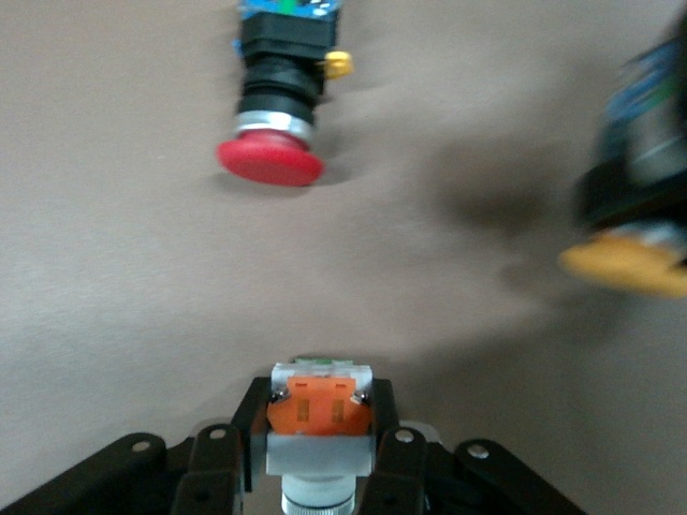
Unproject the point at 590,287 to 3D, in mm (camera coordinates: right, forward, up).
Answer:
(104, 176, -11)

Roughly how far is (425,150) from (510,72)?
5.0cm

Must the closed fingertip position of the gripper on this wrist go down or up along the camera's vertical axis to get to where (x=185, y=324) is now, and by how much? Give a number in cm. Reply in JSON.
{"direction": "up", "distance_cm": 3.7}

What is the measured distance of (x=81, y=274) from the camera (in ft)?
0.539

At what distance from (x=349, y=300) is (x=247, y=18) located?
0.110 meters

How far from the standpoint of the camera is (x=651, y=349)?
0.178 meters

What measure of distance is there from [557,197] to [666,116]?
0.274 feet

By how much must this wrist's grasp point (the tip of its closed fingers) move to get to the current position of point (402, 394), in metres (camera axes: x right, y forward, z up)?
(0.033, 0.008, 0.007)

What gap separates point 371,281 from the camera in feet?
0.563

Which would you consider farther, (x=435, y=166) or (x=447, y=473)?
(x=435, y=166)

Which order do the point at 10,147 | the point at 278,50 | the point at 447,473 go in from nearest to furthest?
the point at 447,473 < the point at 278,50 < the point at 10,147

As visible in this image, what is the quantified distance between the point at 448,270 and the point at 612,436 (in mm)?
102

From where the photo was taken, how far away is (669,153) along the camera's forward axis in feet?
0.305

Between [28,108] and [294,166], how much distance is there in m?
0.112

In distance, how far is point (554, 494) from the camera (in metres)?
0.095

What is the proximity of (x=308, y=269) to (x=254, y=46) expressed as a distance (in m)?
0.084

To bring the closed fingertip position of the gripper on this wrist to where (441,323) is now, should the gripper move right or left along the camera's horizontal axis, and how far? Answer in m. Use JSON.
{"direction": "right", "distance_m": 0.050}

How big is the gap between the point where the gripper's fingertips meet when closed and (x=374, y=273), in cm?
6.2

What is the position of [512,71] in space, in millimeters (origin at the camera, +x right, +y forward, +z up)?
(70, 176, 81)

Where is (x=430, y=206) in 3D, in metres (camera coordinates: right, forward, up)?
(0.035, 0.173, 0.023)

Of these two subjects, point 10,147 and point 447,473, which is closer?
point 447,473

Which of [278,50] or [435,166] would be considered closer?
[278,50]

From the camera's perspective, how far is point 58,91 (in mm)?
164

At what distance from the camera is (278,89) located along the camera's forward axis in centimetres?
14.4

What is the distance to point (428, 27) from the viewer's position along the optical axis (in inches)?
6.83

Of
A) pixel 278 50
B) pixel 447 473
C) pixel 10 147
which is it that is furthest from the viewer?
pixel 10 147

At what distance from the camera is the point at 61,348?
16.4 cm
